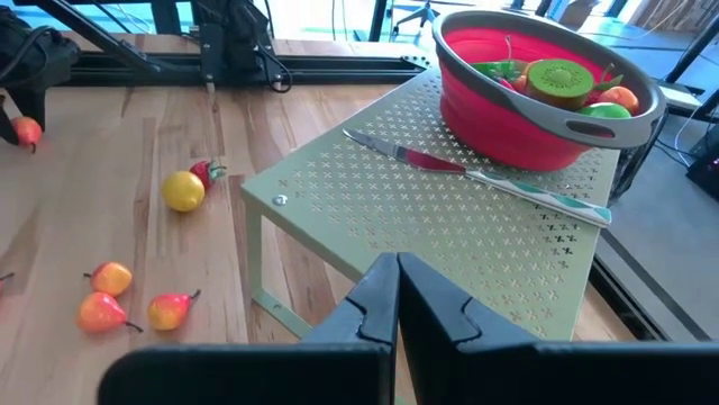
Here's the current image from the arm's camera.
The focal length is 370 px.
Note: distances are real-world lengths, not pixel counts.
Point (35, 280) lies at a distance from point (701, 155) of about 125.3in.
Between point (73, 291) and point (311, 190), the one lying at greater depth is point (73, 291).
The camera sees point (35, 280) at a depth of 13.0in.
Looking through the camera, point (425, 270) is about 3.6in away.
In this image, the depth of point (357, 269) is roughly 8.8in.
